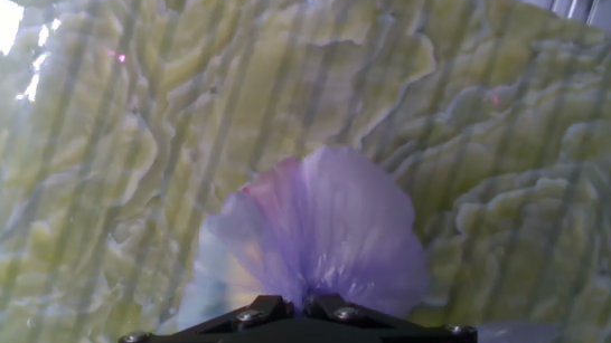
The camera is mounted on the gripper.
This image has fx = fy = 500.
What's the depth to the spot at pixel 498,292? 532 millimeters, roughly.
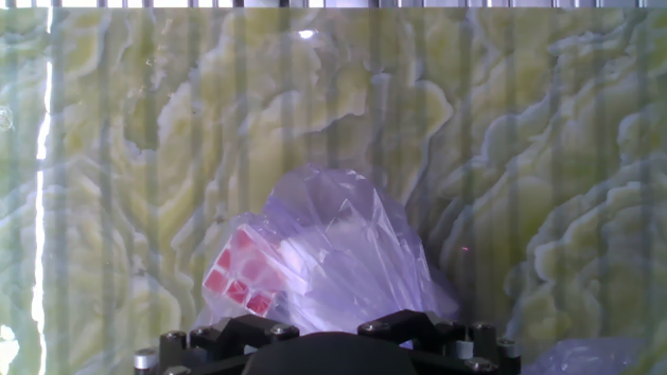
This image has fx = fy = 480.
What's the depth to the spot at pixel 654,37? 431 millimeters, roughly.
